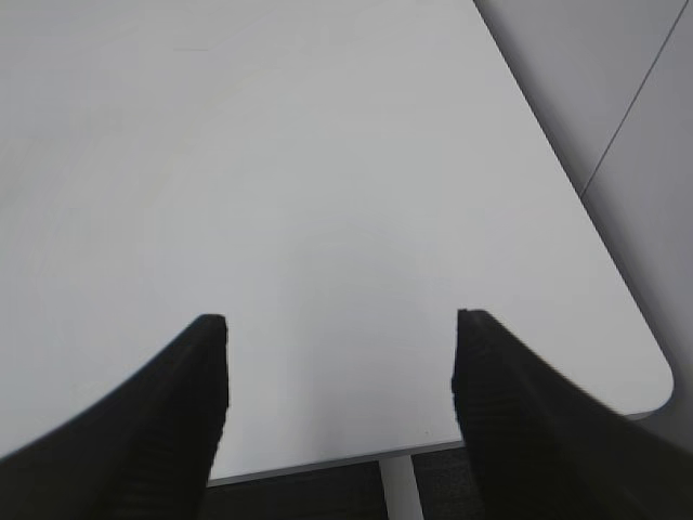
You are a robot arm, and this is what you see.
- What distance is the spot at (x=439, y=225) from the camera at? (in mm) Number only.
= 421
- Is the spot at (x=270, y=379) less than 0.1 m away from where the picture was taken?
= No.
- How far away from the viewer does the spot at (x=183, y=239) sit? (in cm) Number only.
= 41.3
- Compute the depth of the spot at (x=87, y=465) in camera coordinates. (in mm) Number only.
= 67
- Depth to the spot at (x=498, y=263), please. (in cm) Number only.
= 39.9
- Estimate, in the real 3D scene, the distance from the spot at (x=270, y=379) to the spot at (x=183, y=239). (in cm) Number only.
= 13.6
